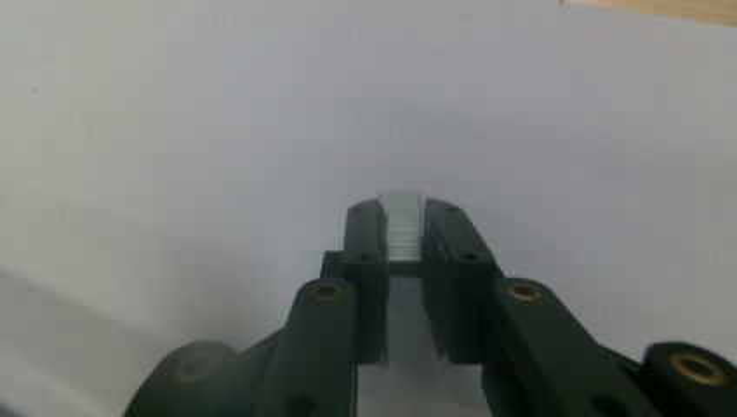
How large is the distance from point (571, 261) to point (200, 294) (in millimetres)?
108

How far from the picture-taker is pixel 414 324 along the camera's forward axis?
3.87 inches

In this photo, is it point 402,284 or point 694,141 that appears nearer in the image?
point 402,284

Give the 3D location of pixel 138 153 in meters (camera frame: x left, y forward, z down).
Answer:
(0.085, 0.139, -0.020)

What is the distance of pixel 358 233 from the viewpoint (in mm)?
84

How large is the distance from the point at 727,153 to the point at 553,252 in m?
0.077

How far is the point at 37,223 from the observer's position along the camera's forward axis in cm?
12.4

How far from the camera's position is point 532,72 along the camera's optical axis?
0.155 metres

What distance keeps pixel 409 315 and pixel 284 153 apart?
73 mm

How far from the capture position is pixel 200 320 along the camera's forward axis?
0.344 feet

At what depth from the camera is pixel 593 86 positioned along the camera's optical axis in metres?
0.149

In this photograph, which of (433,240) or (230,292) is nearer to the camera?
(433,240)

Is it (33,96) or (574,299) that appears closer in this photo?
(574,299)

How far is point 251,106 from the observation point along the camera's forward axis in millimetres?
149

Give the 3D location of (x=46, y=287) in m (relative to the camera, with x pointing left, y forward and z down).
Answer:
(0.096, 0.112, 0.024)

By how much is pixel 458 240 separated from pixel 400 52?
0.369 feet

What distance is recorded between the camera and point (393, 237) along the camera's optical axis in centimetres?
9.2

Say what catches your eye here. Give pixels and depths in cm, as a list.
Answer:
- staple strip (402,225): 9.5 cm
